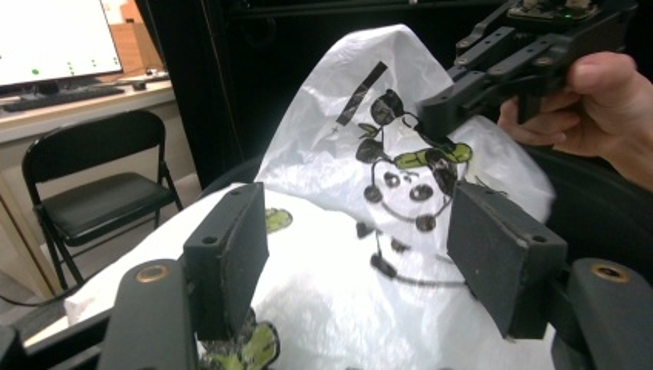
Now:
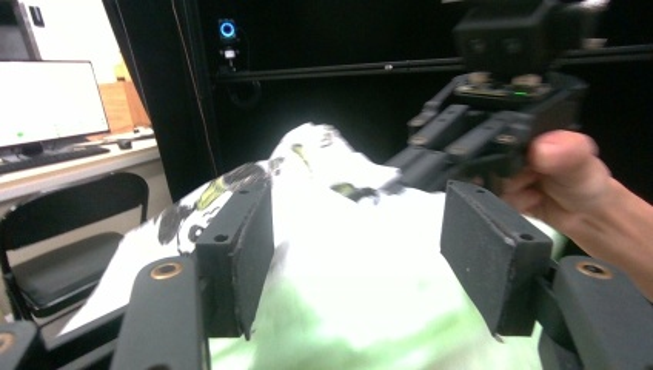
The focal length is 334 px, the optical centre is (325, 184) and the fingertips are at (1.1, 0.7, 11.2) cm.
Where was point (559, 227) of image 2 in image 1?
[597, 148]
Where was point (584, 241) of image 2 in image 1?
[623, 164]
